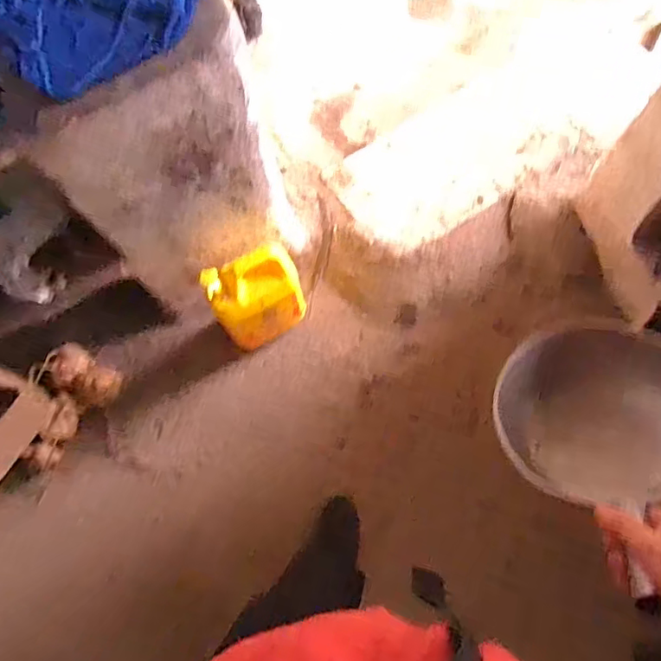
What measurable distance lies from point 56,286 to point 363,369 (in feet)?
2.237

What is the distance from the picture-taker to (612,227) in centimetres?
117.6

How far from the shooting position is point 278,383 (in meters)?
1.314

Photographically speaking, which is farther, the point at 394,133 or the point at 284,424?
the point at 394,133

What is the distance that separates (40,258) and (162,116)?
430mm

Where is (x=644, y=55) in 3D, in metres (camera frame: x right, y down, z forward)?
(0.918, -0.805, 1.517)

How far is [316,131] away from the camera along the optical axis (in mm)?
1472

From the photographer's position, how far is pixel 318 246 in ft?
4.466

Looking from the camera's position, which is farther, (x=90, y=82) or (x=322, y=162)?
(x=322, y=162)

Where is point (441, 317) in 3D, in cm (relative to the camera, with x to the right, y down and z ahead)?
(26.5, -3.7, 131.1)

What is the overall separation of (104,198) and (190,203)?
0.163 meters

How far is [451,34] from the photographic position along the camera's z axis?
158.0 centimetres

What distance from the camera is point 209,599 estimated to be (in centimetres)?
121.9

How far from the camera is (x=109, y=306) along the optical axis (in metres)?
1.268

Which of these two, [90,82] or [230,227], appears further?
[230,227]

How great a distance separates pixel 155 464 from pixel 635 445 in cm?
100.0

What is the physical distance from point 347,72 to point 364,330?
79.3 centimetres

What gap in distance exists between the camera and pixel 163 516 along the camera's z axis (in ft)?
4.095

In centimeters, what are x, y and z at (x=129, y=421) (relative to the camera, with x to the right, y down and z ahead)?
(-45.6, 20.0, 129.6)

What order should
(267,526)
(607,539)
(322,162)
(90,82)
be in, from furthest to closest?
(322,162)
(267,526)
(90,82)
(607,539)

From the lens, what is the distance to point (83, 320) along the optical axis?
124.1 centimetres

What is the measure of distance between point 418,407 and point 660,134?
73.8 cm

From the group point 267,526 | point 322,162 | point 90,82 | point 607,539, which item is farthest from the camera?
point 322,162
